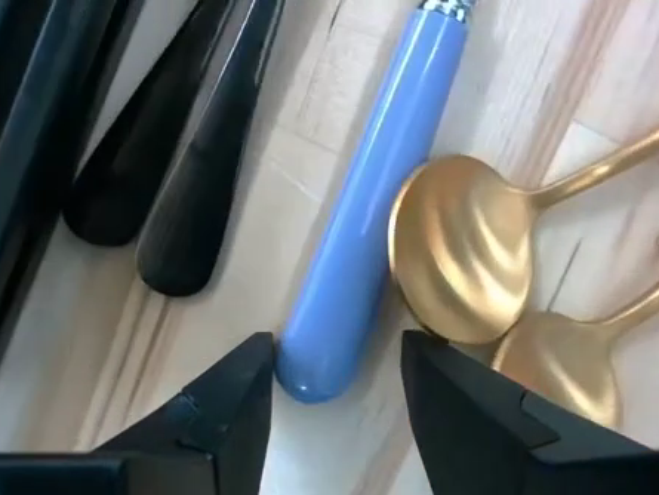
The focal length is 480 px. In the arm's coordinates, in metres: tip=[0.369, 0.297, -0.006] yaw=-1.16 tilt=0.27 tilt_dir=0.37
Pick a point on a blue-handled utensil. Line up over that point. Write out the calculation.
Blue-handled utensil: pixel (369, 206)
Where the gripper would land: (342, 354)
Offset right in the image ≈ 0.005 m
Offset up in the image ≈ 0.033 m
Image right, in the arm's axes = (cos(yaw), sin(yaw)) = (cos(-1.16), sin(-1.16)) = (0.399, -0.917)
Image up, in the arm's axes = (-sin(yaw), cos(yaw)) = (0.917, 0.399)
Move = offset right * image right + offset up * image up = 0.005 * (0.399, -0.917) + 0.033 * (0.917, 0.399) = (0.032, 0.009) m
Target = tip + move = (0.369, 0.297) + (0.032, 0.009) = (0.401, 0.306) m
Length of the move = sqrt(0.032^2 + 0.009^2) = 0.033 m
Lined up before moving (within 0.02 m)? 0.033 >= 0.02, so no
